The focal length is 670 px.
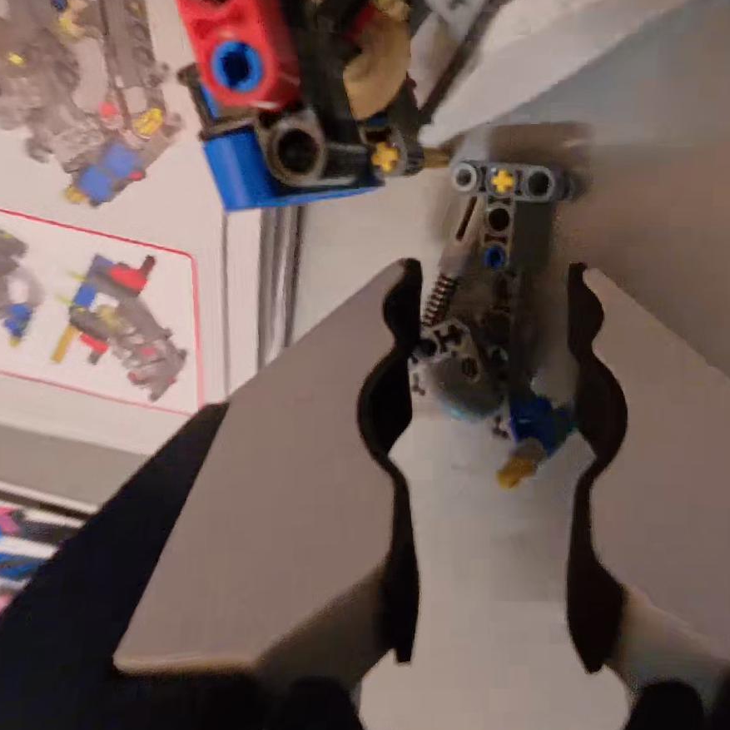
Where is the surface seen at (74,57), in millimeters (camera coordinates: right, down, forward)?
(-58, -65, 153)

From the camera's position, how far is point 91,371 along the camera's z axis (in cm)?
19.7

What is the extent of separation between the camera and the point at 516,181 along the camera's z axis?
0.141 meters

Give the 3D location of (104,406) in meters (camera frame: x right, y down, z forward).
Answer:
(-0.068, 0.010, 0.204)

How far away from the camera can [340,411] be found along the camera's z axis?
0.316 ft

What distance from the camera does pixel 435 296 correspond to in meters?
0.155

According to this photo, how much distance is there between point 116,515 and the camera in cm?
8.6

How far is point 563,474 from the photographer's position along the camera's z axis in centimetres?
18.4

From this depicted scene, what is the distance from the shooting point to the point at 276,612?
72mm

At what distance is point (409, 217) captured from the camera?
0.169 meters

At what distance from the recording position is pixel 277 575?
2.96 inches
